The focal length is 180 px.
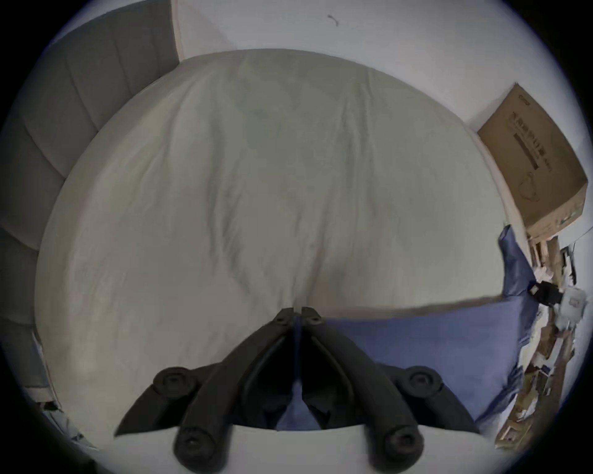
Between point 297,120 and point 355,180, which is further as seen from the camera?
point 297,120

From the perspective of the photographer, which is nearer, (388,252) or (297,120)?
(388,252)

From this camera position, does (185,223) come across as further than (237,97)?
No

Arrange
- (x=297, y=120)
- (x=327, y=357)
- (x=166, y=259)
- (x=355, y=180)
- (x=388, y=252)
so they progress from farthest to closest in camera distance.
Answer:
(x=297, y=120) > (x=355, y=180) > (x=388, y=252) > (x=166, y=259) > (x=327, y=357)

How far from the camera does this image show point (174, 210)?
129 mm

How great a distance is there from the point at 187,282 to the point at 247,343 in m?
0.072

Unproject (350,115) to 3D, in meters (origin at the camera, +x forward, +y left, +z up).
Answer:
(0.214, -0.081, 0.184)

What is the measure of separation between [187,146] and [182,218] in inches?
3.79

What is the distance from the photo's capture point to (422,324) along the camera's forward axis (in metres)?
0.128

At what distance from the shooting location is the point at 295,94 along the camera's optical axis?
8.62 inches

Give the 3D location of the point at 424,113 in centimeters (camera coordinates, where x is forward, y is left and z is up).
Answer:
(30.3, -33.6, 32.9)

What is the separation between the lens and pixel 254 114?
185 mm

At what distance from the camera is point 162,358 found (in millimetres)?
87

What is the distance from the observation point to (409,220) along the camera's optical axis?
0.519 feet

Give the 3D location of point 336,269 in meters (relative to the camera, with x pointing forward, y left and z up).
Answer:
(0.131, -0.031, -0.024)

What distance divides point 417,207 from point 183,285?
238 mm

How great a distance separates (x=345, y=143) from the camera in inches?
7.26

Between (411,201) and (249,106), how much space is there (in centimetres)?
24.1

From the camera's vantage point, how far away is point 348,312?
0.397 ft

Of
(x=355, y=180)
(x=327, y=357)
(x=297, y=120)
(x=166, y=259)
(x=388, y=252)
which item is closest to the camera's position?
(x=327, y=357)

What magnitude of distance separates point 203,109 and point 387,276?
0.308m

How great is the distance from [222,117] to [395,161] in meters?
0.230

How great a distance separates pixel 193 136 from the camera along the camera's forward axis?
0.532 ft
